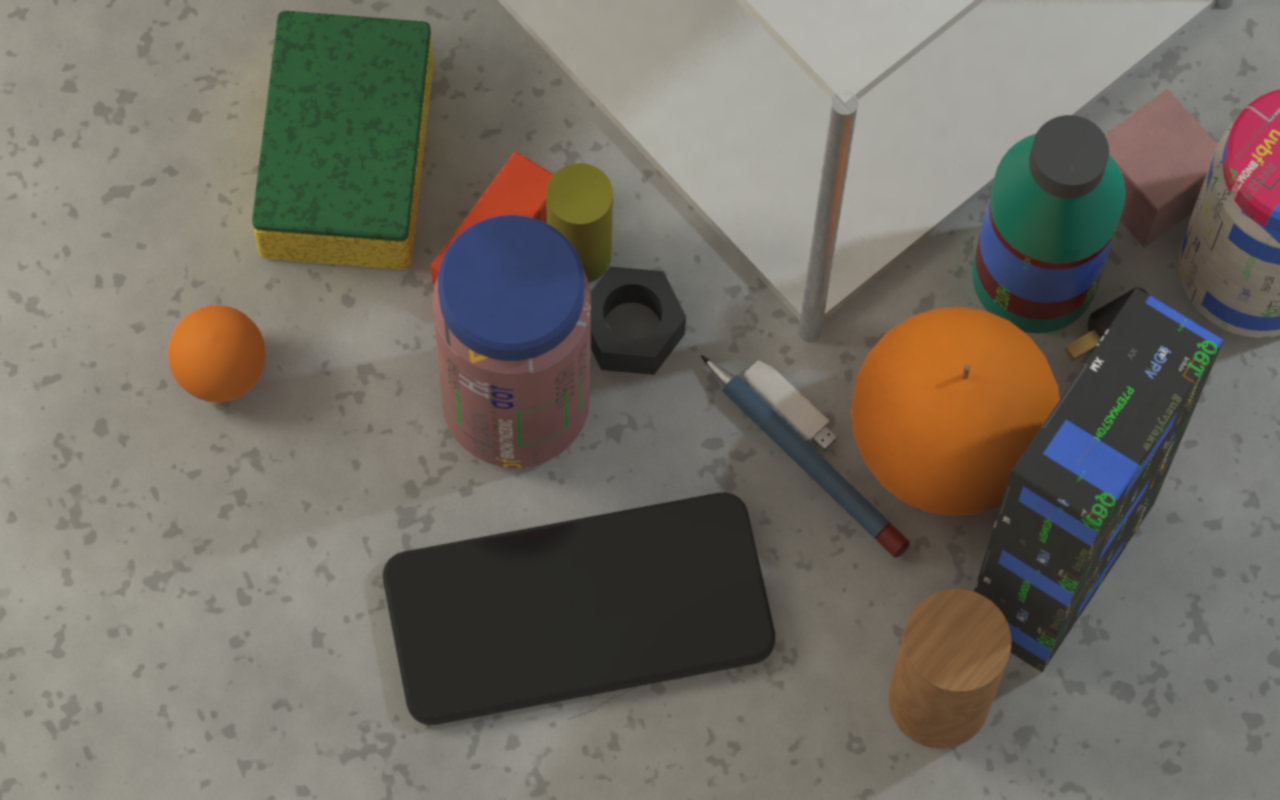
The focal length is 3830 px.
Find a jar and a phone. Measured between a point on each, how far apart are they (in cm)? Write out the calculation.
Jar: pixel (513, 341), depth ≈ 145.1 cm
Phone: pixel (578, 608), depth ≈ 154.3 cm
Offset in the image plane ≈ 10.9 cm
Depth offset = 154.3 - 145.1 = 9.2 cm
Distance = sqrt(offset in the image plane^2 + depth offset^2) = sqrt(10.9^2 + 9.2^2) = 14.3 cm
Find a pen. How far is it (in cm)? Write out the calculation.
Position in the image: (810, 460)
Opposite edges: (701, 355), (904, 551)
Size in the image = sqrt((904 - 701)^2 + (551 - 355)^2) = 282 px
Actual size ≈ 11.8 cm
Distance = focal length * actual size / size in the image = 3830 * 11.8 / 282 = 160.3 cm
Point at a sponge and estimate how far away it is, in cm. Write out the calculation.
Position in the image: (343, 140)
Opposite edges: (329, 263), (356, 16)
Size in the image = sqrt((356 - 329)^2 + (263 - 16)^2) = 248 px
Actual size ≈ 10.5 cm
Distance = focal length * actual size / size in the image = 3830 * 10.5 / 248 = 162.2 cm
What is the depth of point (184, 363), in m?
1.55
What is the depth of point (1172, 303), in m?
1.60
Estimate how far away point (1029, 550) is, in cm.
143.8
